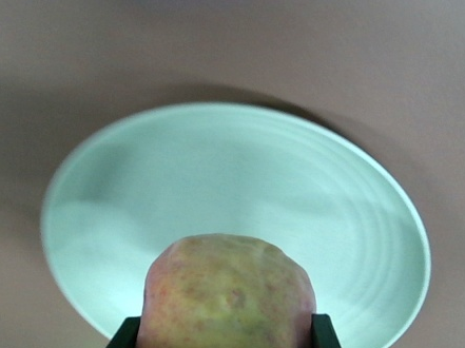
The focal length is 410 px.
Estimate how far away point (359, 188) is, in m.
0.216
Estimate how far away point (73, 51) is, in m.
0.200
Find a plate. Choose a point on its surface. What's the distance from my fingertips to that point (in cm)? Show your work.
Where the fingertips would meet: at (227, 335), depth ≈ 16.4 cm
Plate: at (169, 174), depth ≈ 22.7 cm
Forward = object depth − fingertip depth = 22.7 − 16.4 = 6.3 cm
Right of the fingertips ≈ -3.7 cm
Down from the fingertips ≈ -6.7 cm
Total distance = √(forward² + right² + down²) = √(6.3² + (-3.7)² + (-6.7)²) = 9.9 cm
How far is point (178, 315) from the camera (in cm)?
12.8
